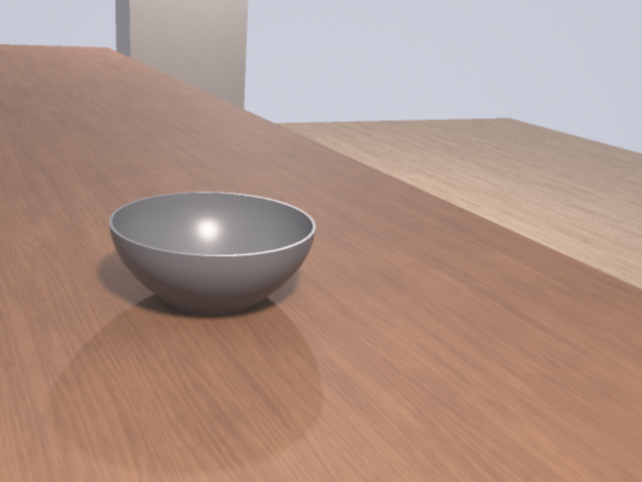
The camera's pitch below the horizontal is 19°.
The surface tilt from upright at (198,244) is 41°.
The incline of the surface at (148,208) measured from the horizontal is 80°.
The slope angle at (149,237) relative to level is 58°.
